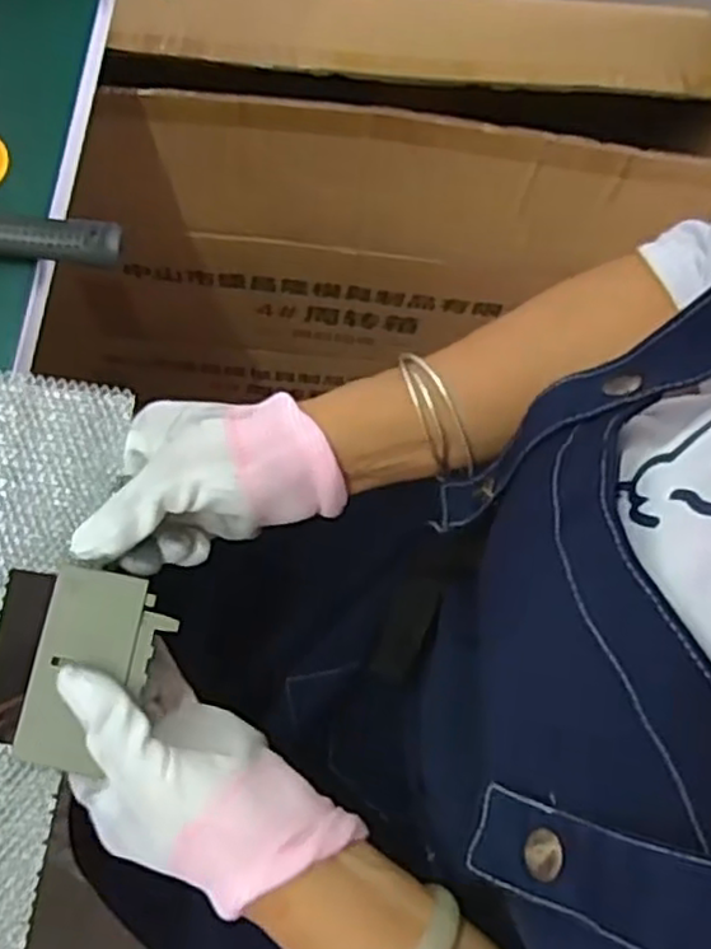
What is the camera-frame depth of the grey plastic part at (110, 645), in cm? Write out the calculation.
Opposite edges: (124, 574), (71, 774)
Real size across the view ≈ 9.0 cm
Size in the image = √((124 − 71)² + (774 − 574)²) = 207 px
Focal length ≈ 820 px
Depth = focal length × real size / size in the image = 820 × 9.0 / 207 = 35.7 cm
